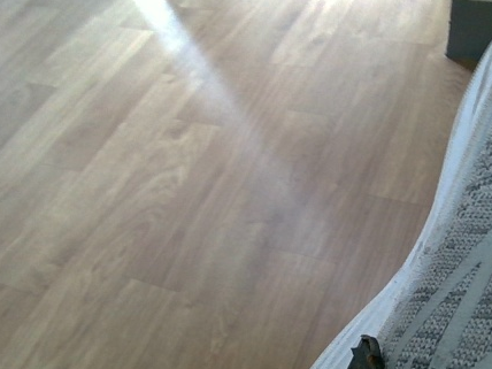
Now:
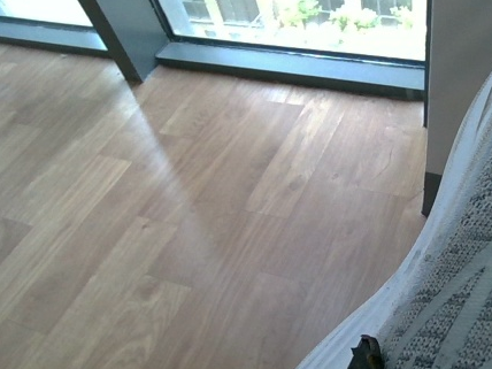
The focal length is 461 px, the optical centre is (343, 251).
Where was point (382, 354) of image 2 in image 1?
on the gripper
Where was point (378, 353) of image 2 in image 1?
on the gripper
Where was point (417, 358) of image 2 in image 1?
on the gripper
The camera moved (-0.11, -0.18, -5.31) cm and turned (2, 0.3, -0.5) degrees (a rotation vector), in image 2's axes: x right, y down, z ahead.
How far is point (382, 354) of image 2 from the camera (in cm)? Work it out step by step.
Same point in image 1: it moves with the camera, so can't triangulate
Depth ≈ 8.8 cm
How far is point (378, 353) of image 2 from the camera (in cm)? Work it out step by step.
Same point in image 1: it moves with the camera, so can't triangulate
Depth ≈ 8.9 cm
